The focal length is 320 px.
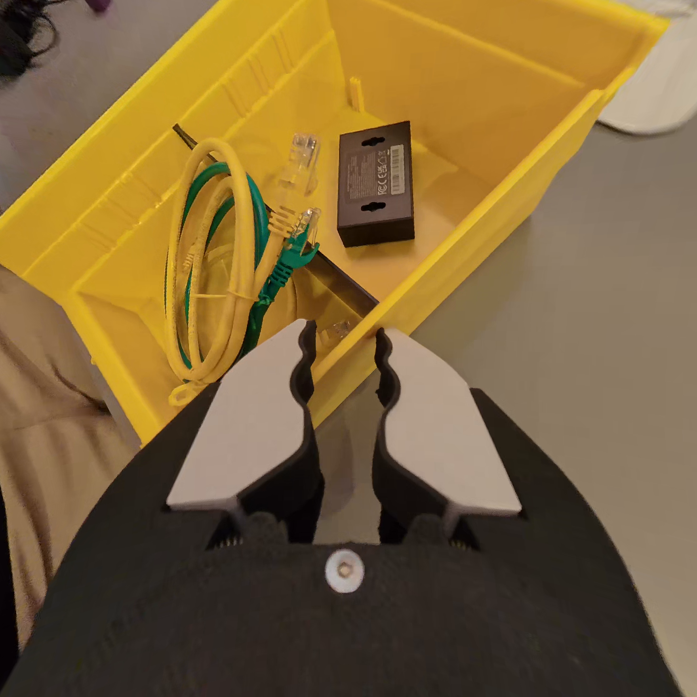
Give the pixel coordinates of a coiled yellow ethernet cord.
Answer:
(210, 259)

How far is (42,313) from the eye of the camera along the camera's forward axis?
33.5cm

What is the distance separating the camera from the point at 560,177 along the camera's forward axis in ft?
0.73

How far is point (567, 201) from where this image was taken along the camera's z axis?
218 mm

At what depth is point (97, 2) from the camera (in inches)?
17.62

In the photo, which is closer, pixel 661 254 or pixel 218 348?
pixel 218 348

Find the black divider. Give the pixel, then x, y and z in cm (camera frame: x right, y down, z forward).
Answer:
(342, 278), at (-0.4, -4.2, 19.6)

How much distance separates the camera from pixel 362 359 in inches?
6.26

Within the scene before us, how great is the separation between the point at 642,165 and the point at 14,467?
51.6 centimetres

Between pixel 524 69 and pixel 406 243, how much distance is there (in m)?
0.10

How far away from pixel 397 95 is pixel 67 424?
397 millimetres

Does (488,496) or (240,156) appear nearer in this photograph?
(488,496)

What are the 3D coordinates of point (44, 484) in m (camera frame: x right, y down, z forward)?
(-0.255, 0.115, 0.263)

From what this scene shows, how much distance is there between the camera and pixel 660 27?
121 mm

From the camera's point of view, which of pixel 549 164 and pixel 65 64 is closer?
pixel 549 164

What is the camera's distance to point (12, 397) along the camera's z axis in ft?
0.95

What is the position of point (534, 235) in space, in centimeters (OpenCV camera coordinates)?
(12.5, -7.5, 21.7)

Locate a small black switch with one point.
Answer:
(375, 183)

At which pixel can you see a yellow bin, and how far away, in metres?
(457, 75), 0.188 metres

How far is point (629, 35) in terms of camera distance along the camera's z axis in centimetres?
12.7

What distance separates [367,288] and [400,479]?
173 mm
